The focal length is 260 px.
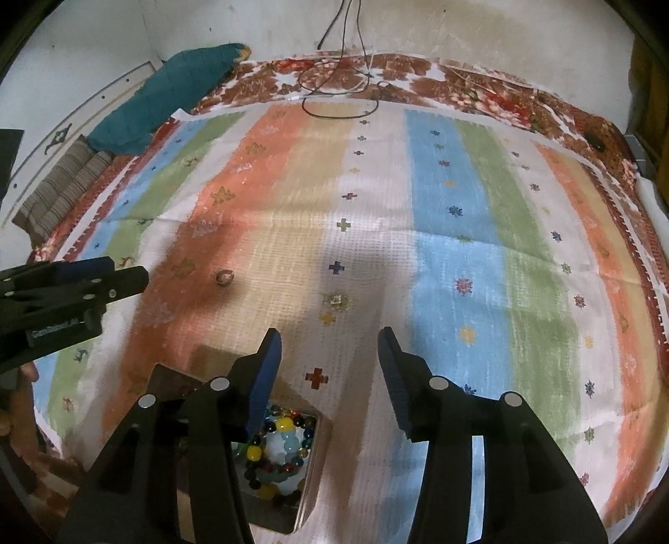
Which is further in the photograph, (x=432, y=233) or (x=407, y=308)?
(x=432, y=233)

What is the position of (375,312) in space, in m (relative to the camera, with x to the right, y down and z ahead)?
(0.040, 0.037, 0.243)

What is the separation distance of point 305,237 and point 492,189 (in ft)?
0.986

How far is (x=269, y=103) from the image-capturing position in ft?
1.793

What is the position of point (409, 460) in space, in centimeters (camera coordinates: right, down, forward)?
(6.2, 15.5, 16.5)

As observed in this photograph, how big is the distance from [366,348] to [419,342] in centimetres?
5.0

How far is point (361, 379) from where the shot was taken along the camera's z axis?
0.211 meters

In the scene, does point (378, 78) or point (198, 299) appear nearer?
point (198, 299)

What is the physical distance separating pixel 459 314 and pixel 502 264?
0.095 m

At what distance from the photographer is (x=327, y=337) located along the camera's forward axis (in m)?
0.236

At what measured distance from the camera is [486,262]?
26.2 cm

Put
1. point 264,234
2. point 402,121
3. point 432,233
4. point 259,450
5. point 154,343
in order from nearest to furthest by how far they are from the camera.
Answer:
1. point 259,450
2. point 154,343
3. point 432,233
4. point 264,234
5. point 402,121

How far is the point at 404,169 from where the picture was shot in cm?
36.0

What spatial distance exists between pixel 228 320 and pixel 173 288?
9.3cm

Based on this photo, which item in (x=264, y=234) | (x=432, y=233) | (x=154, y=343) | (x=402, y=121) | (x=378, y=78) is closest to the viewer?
(x=154, y=343)

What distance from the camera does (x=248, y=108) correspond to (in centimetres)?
54.6

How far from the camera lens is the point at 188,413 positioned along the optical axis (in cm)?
6.3

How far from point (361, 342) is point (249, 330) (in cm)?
11.0

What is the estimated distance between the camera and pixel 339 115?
472 mm

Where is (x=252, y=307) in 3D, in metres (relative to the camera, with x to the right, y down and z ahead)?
(-0.085, 0.035, 0.257)

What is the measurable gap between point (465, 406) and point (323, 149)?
0.426m

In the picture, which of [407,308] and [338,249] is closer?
[407,308]

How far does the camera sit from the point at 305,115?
48.1cm
